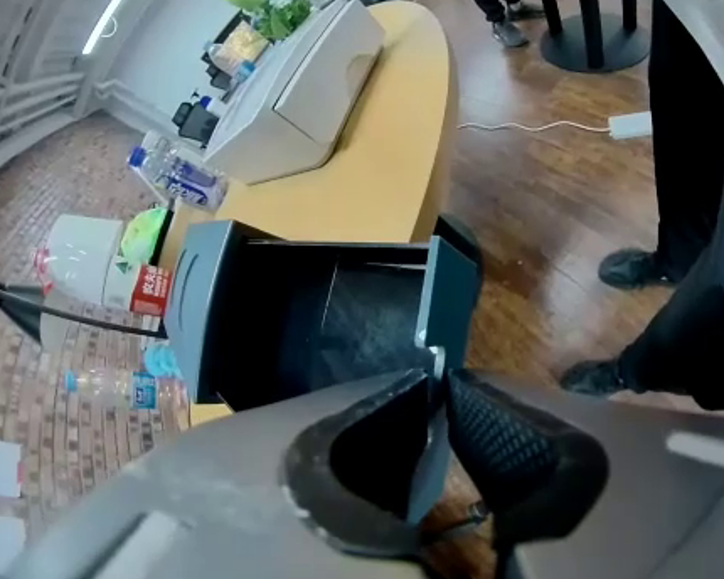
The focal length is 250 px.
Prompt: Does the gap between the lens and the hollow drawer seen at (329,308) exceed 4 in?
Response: Yes

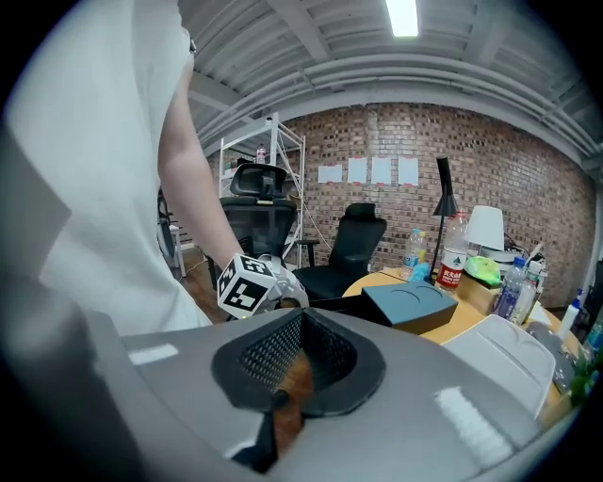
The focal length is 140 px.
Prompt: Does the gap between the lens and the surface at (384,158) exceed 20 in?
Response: Yes

